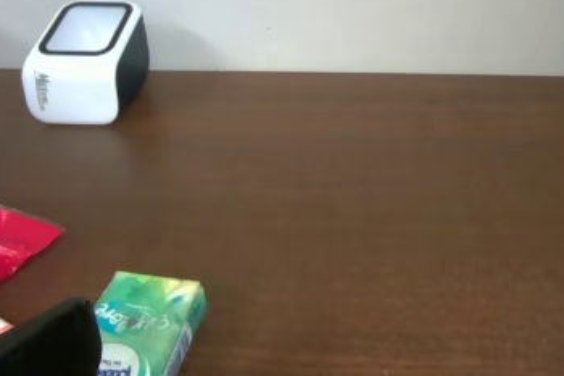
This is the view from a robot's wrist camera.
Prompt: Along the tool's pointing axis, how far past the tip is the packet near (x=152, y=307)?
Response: Roughly 14.2 cm.

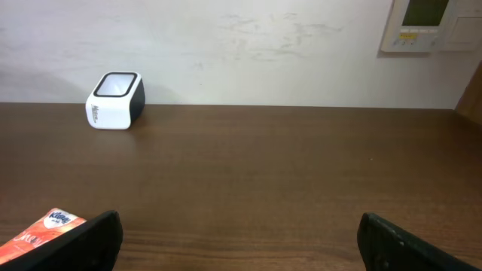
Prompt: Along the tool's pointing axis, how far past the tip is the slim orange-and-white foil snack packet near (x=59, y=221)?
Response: Roughly 13.0 cm.

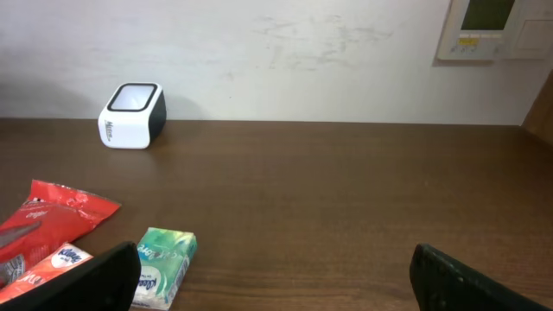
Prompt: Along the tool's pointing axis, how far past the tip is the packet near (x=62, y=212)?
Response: Roughly 18.9 cm.

